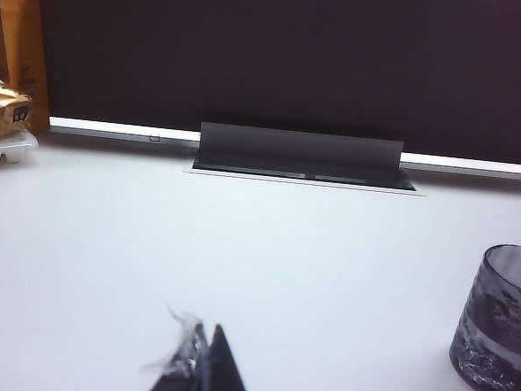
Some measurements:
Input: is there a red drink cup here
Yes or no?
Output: No.
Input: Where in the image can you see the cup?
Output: x=491, y=320
